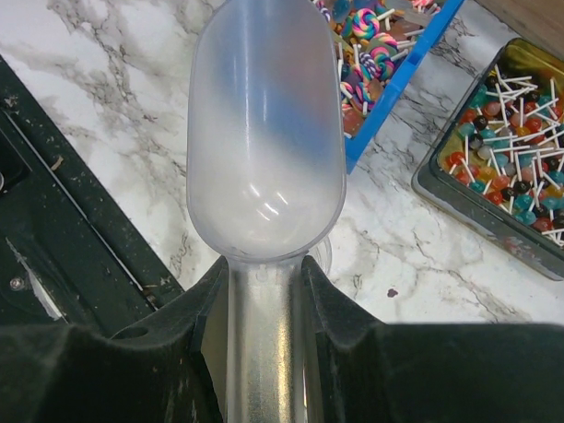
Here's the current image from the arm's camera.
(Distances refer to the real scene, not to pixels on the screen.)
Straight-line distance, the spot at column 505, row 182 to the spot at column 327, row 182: 11.5in.
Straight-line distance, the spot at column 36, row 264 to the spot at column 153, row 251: 4.1in.
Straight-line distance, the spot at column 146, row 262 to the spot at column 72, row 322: 3.1in.
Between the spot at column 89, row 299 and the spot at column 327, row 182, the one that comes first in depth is the spot at column 327, row 182.
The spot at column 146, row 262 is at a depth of 13.0in.
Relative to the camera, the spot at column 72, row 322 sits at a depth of 12.2in.
